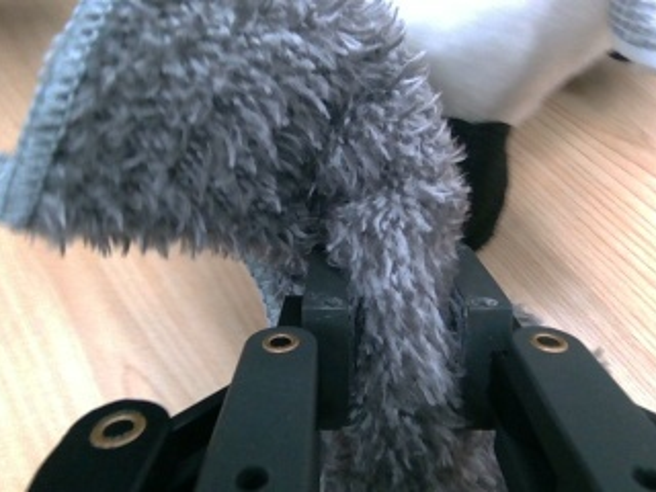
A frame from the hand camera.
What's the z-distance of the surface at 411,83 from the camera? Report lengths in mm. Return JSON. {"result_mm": 85}
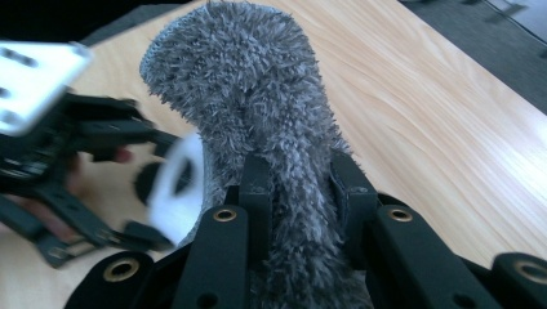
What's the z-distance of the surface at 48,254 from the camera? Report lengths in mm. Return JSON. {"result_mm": 149}
